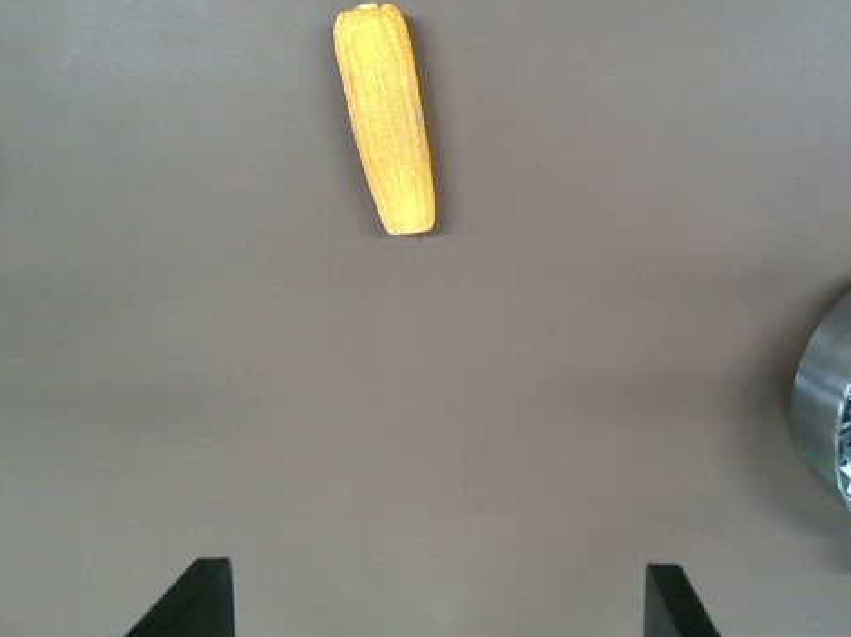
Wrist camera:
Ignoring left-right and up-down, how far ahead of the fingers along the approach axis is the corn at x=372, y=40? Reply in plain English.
31.6 centimeters more.

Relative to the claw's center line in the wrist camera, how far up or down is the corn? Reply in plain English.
I'd say 20.9 centimeters up.

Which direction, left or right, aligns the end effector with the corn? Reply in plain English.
Left, judging by the image.

